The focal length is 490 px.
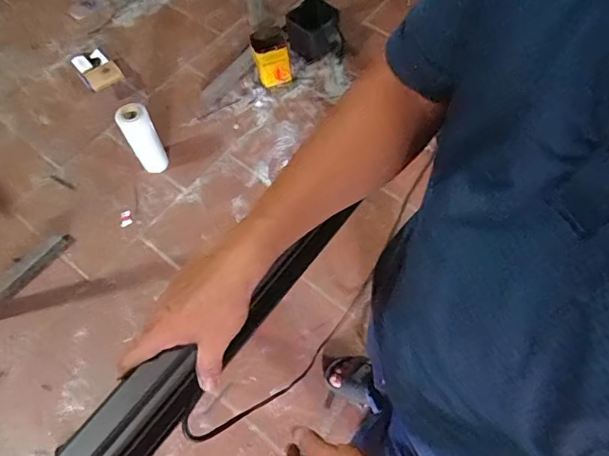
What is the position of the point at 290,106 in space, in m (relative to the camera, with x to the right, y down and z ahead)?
(-0.049, -0.429, 1.730)

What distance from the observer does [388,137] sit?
0.44 metres

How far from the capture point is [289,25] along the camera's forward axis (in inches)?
66.12

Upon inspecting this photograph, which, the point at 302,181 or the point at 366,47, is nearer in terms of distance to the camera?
the point at 302,181

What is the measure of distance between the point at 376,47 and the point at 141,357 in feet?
5.37

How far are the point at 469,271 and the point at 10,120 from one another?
5.930 ft

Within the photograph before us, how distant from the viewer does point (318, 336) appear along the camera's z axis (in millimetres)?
1389

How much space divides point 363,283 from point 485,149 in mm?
1139

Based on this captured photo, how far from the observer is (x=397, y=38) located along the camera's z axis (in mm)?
408

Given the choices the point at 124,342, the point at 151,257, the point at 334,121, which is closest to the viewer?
the point at 334,121

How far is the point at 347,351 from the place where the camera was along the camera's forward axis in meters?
1.33

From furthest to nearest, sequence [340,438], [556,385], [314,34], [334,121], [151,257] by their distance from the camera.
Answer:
1. [314,34]
2. [151,257]
3. [340,438]
4. [334,121]
5. [556,385]

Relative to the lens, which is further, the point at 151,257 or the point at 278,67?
the point at 278,67

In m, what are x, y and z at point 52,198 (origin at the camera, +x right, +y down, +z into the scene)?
(-0.832, -0.098, 1.615)

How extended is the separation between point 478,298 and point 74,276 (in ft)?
4.54

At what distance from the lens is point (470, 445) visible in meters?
0.45

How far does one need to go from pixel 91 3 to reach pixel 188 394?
1.98 m

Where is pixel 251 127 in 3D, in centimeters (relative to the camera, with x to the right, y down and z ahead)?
(-18.4, -35.2, 170.5)

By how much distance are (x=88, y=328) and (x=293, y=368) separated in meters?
0.60

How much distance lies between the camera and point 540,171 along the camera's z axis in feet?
0.90

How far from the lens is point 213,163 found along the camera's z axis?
163.9cm

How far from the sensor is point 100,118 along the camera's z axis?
1.76 meters

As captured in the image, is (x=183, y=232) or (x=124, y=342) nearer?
(x=124, y=342)
